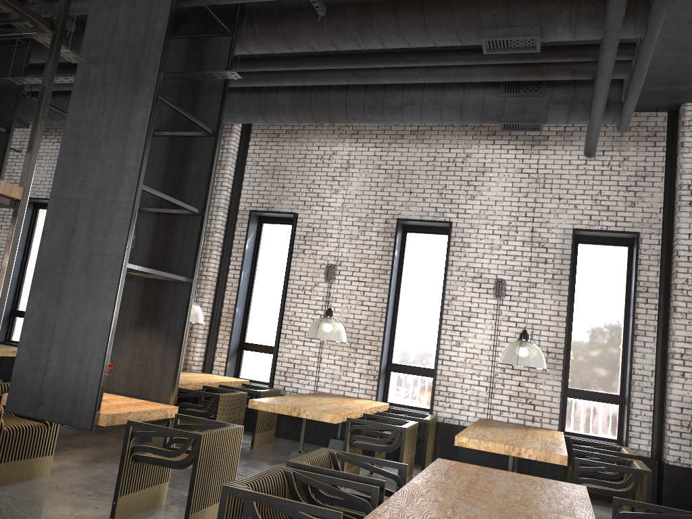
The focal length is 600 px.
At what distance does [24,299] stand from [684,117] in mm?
11150

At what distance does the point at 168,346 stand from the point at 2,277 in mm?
2636

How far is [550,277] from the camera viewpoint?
7.95 meters

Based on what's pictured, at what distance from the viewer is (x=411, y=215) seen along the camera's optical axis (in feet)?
28.6

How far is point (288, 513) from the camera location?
9.46 ft

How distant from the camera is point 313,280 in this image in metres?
9.03

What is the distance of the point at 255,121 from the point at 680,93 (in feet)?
17.7

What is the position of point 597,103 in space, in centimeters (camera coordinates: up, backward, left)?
(150, -623, -262)

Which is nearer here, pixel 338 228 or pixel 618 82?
pixel 618 82

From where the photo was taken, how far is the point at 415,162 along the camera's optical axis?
8.86 m

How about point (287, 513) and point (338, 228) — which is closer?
point (287, 513)

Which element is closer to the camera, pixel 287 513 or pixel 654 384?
pixel 287 513

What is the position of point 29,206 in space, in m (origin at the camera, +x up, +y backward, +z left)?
(0.77, -11.27, 5.95)

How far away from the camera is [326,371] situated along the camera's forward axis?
342 inches

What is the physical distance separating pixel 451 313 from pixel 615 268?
2.24m

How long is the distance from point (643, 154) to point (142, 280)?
21.1 ft

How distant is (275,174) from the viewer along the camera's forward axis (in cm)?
958

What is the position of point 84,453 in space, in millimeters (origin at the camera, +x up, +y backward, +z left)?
(-2152, -6242, 2721)

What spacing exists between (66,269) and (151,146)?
67.0 inches

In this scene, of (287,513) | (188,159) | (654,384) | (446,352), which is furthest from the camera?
(446,352)

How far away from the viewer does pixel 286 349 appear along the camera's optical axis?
29.4 feet

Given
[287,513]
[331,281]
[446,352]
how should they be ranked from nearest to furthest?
[287,513]
[446,352]
[331,281]

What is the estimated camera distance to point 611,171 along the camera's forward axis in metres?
7.96
